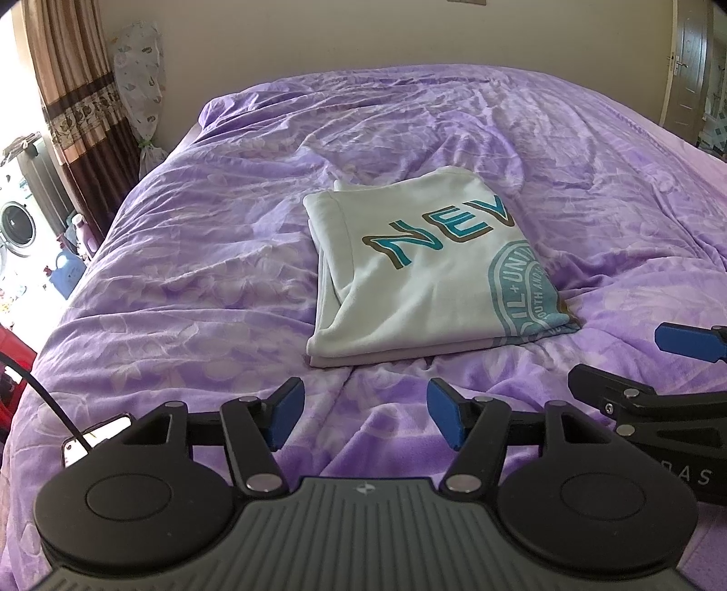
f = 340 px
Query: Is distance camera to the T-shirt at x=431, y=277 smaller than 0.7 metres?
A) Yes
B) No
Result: A)
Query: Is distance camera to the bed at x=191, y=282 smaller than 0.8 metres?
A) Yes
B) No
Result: A)
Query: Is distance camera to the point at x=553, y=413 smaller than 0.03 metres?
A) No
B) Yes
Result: A)
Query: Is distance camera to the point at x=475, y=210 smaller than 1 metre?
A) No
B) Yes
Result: B)
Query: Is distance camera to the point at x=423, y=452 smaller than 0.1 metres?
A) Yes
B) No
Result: B)
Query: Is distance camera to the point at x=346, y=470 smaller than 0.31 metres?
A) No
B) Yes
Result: B)
